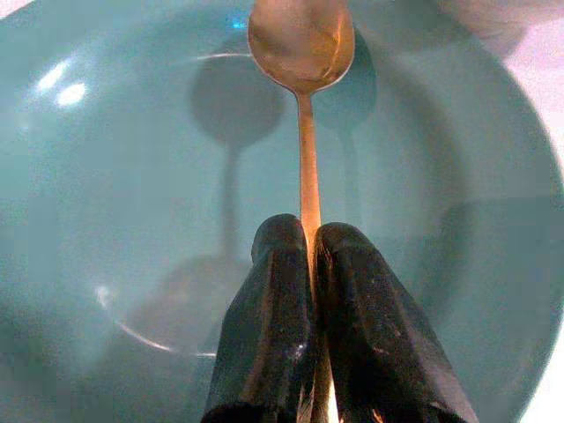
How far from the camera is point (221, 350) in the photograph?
0.063m

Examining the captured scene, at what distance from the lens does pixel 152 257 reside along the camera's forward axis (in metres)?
0.126

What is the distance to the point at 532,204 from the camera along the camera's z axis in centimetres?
10.3

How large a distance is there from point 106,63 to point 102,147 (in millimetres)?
36

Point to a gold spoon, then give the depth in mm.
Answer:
(303, 40), 129 mm

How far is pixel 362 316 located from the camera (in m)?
0.062

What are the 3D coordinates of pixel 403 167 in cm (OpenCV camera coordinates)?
(4.4, -1.4, 12.9)

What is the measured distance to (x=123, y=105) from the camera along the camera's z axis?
15.0 cm

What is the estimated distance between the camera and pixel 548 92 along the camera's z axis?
0.152 m

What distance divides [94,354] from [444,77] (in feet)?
0.499

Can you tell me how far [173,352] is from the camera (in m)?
0.113

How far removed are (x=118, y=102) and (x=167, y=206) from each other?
53 mm

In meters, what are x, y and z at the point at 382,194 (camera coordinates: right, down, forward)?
(0.036, -0.005, 0.128)

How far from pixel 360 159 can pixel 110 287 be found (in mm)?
101

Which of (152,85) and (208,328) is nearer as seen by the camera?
(208,328)

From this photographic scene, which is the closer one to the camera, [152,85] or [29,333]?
[29,333]

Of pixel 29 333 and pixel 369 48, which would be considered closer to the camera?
pixel 29 333

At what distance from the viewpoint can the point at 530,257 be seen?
0.099m
